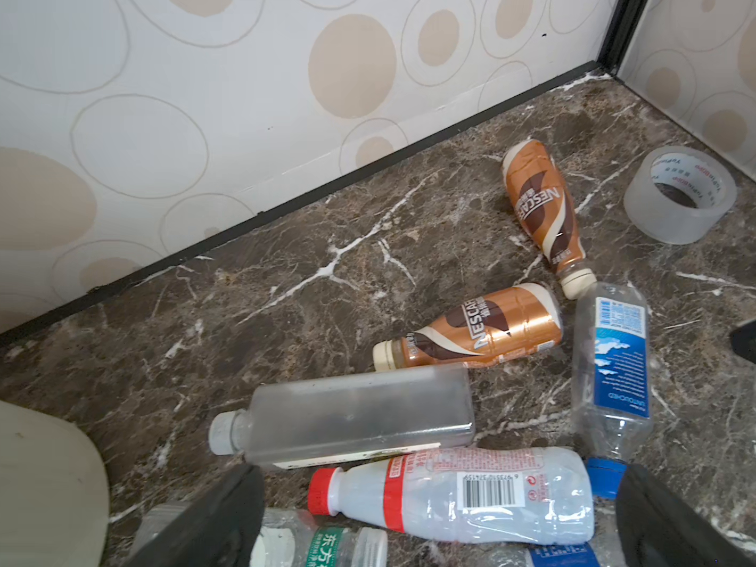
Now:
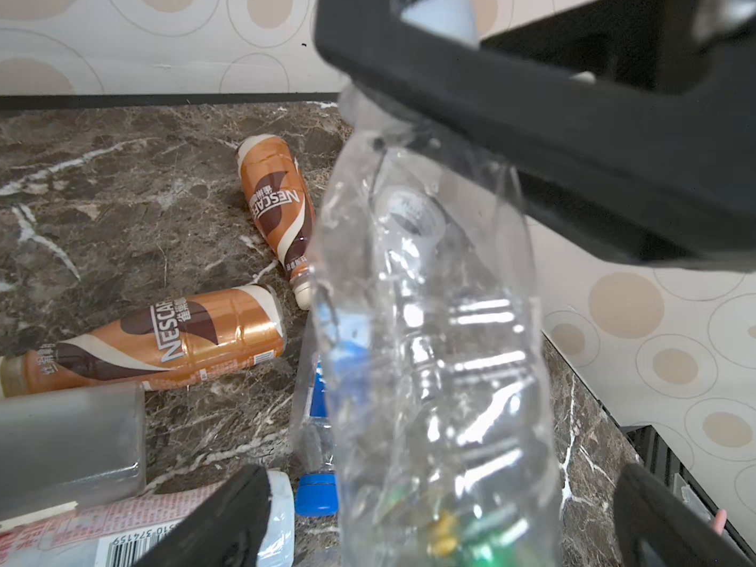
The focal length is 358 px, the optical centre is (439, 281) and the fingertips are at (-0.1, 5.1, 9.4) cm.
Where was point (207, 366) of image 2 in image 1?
[504, 352]
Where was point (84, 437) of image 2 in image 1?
[435, 399]
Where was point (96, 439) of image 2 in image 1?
[441, 401]
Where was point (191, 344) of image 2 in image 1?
[492, 335]
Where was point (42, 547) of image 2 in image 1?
[428, 468]
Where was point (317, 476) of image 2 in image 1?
[605, 461]
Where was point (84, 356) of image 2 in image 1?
[429, 342]
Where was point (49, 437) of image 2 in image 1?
[420, 397]
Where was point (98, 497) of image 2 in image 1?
[450, 442]
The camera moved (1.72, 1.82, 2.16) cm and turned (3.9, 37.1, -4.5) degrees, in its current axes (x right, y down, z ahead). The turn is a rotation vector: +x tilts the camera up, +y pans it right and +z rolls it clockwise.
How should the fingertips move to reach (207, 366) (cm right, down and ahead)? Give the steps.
In image 1: (504, 352)
Lens distortion: small
With the camera's turn undone = (504, 352) rotated by (-3.9, -37.1, 4.5) degrees = (249, 383)
Shift in x = 249 − 207 = 42 px
Pixels from centre = 249 − 439 = -190 px
Depth = (focal length × move right − pixels from centre × move ahead) / shift = (358 × 1.72 − (-190) × 2.16) / 42 = (615.76 − (-410.4)) / 42 = 1026.16 / 42 = 24.4 cm
Right of the camera ≈ -15.8 cm
Down from the camera ≈ 5.4 cm
From the fingertips = (right, down, depth) − fingertips = (-15.8, 5.4, 24.4) − (-0.1, 5.1, 9.4) = (-15.7, 0.3, 15.0) cm
Between the fingers? no
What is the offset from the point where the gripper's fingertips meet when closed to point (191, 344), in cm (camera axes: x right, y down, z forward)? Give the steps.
In image 1: (492, 335)
Lens distortion: small
With the camera's turn undone = (492, 335) rotated by (-3.9, -37.1, 4.5) degrees = (236, 364)
Shift in x = 236 − 191 = 45 px
Pixels from centre = 236 − 439 = -203 px
Depth = (focal length × move right − pixels from centre × move ahead) / shift = (358 × 1.72 − (-203) × 2.16) / 45 = (615.76 − (-438.48)) / 45 = 1054.24 / 45 = 23.4 cm
Right of the camera ≈ -16.3 cm
Down from the camera ≈ 3.9 cm
From the fingertips = (right, down, depth) − fingertips = (-16.3, 3.9, 23.4) − (-0.1, 5.1, 9.4) = (-16.2, -1.2, 14.0) cm
Between the fingers? no
